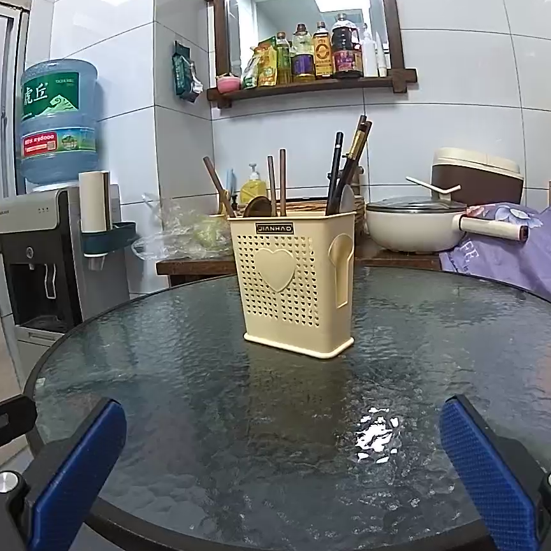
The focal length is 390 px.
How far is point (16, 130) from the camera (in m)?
1.063
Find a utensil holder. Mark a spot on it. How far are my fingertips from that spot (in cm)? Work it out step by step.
Where the fingertips would meet: at (284, 393), depth: about 12.9 cm
Utensil holder: at (293, 263), depth: about 42.0 cm
Ahead = object depth - fingertip depth = 42.0 - 12.9 = 29.1 cm
Right of the fingertips: about 1.2 cm
Down from the fingertips: about -6.0 cm
Total distance = sqrt(ahead^2 + right^2 + down^2) = sqrt(29.1^2 + 1.2^2 + (-6.0)^2) = 29.7 cm
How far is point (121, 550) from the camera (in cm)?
84.4
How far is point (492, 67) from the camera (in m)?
1.114
